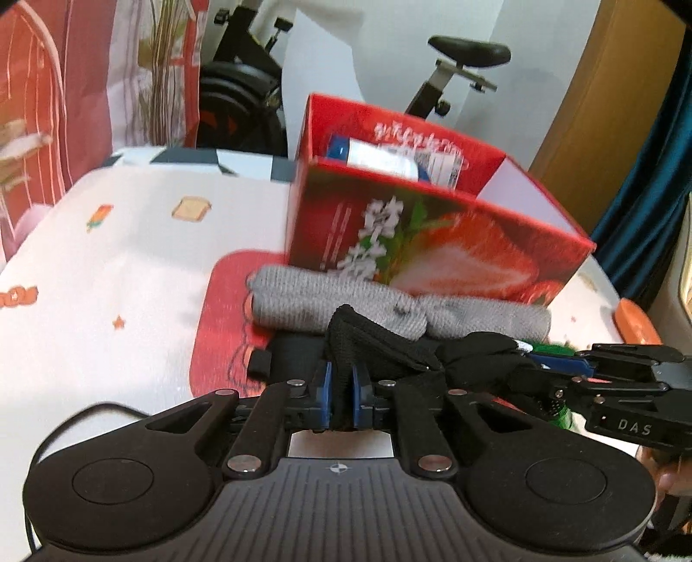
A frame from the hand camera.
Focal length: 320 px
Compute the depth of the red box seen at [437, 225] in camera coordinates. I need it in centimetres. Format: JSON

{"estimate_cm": 23.8}

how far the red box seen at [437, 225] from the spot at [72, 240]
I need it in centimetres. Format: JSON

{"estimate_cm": 36.3}

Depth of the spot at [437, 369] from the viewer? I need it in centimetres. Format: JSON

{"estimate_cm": 15.5}

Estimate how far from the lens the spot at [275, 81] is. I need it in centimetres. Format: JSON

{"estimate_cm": 75.4}

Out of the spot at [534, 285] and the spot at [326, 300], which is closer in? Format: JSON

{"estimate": "spot at [326, 300]"}

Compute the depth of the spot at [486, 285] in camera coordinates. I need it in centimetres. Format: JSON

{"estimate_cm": 29.2}

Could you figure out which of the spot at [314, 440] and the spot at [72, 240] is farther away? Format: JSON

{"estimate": "spot at [72, 240]"}

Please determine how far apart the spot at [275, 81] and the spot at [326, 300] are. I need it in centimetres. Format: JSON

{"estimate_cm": 80.5}

